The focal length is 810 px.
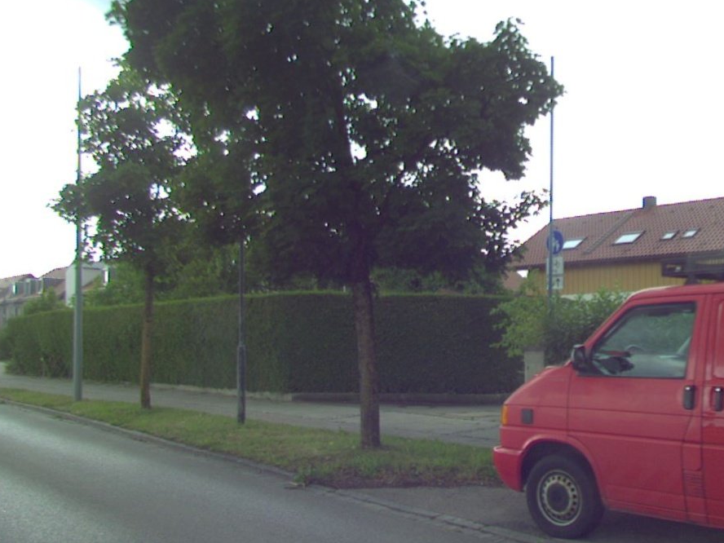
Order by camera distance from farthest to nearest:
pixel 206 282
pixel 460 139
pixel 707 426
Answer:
pixel 206 282, pixel 460 139, pixel 707 426

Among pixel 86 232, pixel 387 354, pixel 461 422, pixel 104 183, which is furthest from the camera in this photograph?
pixel 387 354

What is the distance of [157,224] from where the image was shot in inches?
609

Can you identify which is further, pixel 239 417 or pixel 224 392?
pixel 224 392

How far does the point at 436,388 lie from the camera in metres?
16.7

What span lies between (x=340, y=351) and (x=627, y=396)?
38.3ft

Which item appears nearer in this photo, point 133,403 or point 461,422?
point 461,422

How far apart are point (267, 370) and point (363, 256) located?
28.2 feet

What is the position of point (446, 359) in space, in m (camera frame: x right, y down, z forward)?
(1.74, 1.75, 16.63)

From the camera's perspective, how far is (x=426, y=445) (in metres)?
9.69

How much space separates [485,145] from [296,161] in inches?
80.9

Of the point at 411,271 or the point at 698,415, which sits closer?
the point at 698,415

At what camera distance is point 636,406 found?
5.39m

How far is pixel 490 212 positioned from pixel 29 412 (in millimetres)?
11847

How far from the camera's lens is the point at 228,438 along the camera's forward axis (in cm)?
1121

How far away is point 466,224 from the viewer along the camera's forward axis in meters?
8.44

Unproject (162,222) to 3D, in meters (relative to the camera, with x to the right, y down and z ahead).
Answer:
(-3.60, -0.86, 15.47)

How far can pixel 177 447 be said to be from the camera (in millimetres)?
11172

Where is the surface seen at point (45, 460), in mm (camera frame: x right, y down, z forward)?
(-3806, 2237, 10307)

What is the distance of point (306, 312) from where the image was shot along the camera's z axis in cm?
1705

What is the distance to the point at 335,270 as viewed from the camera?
31.0 feet

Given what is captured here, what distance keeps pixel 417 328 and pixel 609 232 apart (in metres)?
24.4

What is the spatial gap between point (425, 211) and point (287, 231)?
5.30ft
